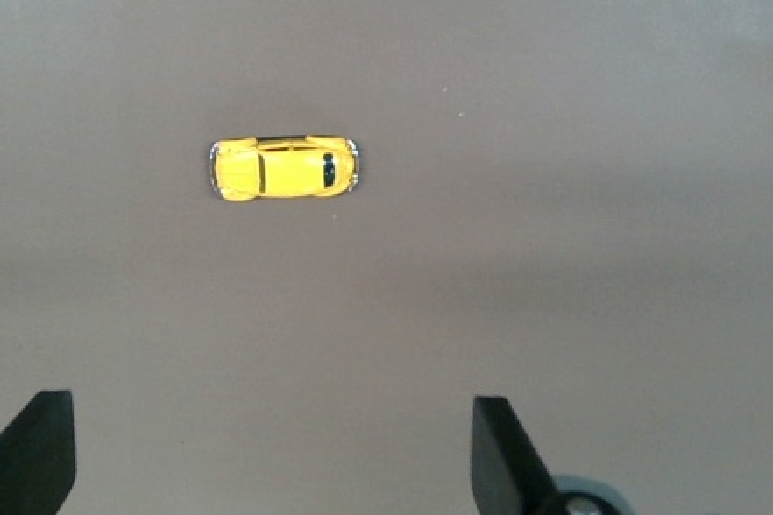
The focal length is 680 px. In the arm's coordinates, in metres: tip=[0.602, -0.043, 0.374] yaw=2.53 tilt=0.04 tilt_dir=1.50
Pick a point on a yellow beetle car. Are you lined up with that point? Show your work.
Yellow beetle car: at (302, 165)
Where the gripper would land: (294, 176)
Offset right in the picture ~ 0.005 m
Offset up in the picture ~ 0.008 m
Picture right, in the arm's axes = (cos(yaw), sin(yaw)) = (cos(2.53), sin(2.53)) = (-0.819, 0.574)
Picture up, in the arm's axes = (-sin(yaw), cos(yaw)) = (-0.574, -0.819)
Move = offset right * picture right + offset up * picture up = 0.005 * (-0.819, 0.574) + 0.008 * (-0.574, -0.819) = (-0.009, -0.004) m
Target = tip + move = (0.602, -0.043) + (-0.009, -0.004) = (0.593, -0.047) m
Length of the move = sqrt((-0.009)**2 + (-0.004)**2) = 0.010 m
Lined up (within 0.02 m)? 0.010 < 0.02, so yes
